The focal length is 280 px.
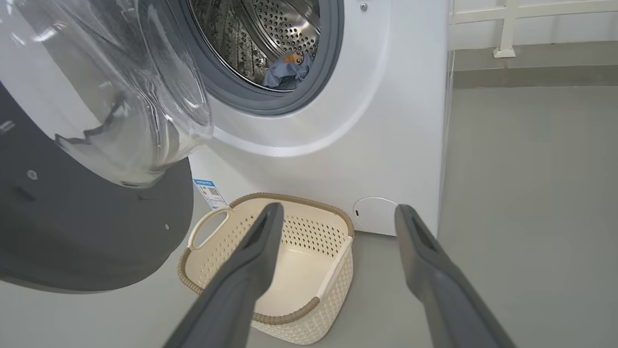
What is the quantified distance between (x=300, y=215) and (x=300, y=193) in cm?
4.7

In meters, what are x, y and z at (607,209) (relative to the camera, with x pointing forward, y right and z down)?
(0.481, 0.575, 0.069)

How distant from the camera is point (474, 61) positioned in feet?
3.13

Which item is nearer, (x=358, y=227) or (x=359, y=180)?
(x=359, y=180)

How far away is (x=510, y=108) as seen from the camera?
0.84 meters

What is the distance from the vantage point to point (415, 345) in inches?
15.89

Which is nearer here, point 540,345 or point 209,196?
point 540,345

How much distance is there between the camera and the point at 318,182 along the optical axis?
53.4 centimetres

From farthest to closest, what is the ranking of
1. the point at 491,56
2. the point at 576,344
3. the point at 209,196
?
the point at 491,56, the point at 209,196, the point at 576,344

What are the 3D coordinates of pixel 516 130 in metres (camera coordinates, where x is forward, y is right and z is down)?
(0.749, 0.593, -0.125)

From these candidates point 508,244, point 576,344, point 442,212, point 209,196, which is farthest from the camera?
point 209,196

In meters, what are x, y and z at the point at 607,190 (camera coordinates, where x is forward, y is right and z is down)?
(0.511, 0.613, 0.036)

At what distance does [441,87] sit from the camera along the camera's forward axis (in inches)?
13.00

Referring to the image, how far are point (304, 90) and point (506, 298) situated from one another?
0.46m

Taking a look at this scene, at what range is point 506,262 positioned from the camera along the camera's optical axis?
0.46 m

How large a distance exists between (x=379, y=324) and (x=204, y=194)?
51.3cm

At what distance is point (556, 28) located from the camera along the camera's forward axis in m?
0.89

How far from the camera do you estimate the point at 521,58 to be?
91.4cm

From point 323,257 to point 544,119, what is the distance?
762 millimetres

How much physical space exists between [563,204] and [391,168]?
0.39 m

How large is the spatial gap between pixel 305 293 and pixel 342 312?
8.4 centimetres

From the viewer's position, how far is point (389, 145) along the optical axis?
16.41 inches

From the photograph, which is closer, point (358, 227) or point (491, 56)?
point (358, 227)
